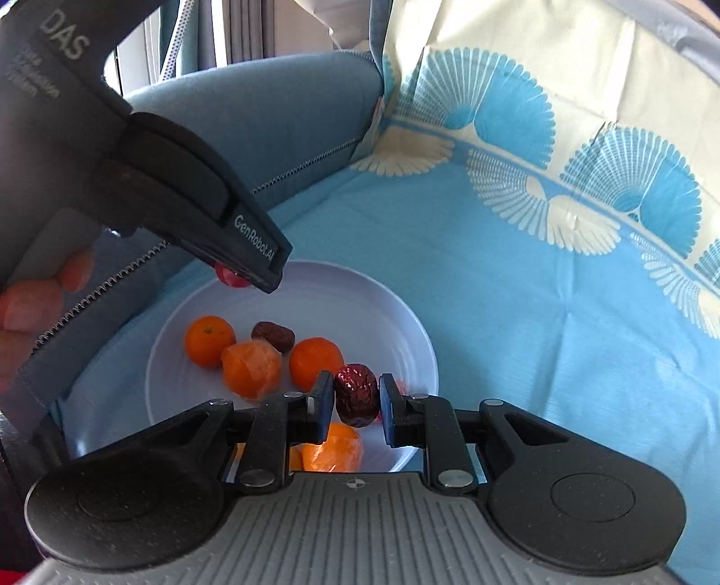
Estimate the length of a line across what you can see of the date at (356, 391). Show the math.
Actual size ≈ 2.6 cm
Opposite edges: (354, 364), (359, 427)
Size in the image = sqrt((359 - 354)^2 + (427 - 364)^2) = 63 px
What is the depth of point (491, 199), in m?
0.434
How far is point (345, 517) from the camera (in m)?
0.048
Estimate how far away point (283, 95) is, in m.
0.343
